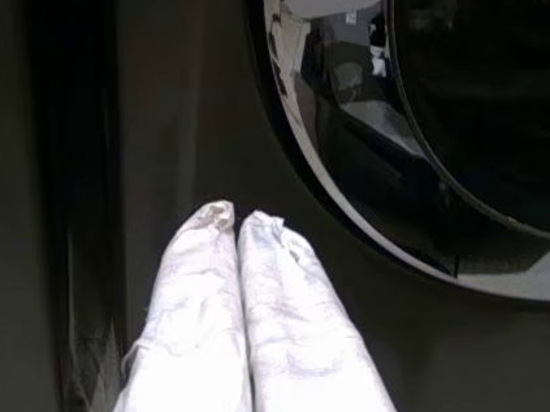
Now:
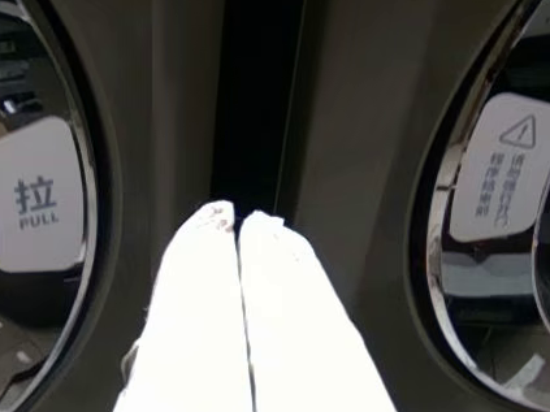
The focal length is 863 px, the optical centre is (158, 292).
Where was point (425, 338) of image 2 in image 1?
[286, 161]
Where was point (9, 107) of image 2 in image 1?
out of view
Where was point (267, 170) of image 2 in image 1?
out of view
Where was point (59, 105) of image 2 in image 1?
out of view
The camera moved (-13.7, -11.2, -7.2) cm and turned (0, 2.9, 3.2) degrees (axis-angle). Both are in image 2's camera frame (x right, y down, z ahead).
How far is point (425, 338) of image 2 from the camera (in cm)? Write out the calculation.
Match in image 1: (286, 161)
Lens distortion: small
With the camera's turn undone = (286, 161) rotated by (0, -2.9, -3.2) degrees = (234, 156)
Shift in x = 234 − 425 = -191 px
Pixels from centre = 234 − 158 = 76 px
Depth = (focal length × move right − pixels from centre × move ahead) ÷ shift = (863 × (-13.7) − 76 × (-7.2)) ÷ (-191) = (-11823.1 − (-547.2)) ÷ (-191) = -11275.9 ÷ (-191) = 59.0 cm
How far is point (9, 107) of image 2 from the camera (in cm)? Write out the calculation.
Match in image 1: out of view, so can't triangulate
Depth by eye ≈ 41.0 cm
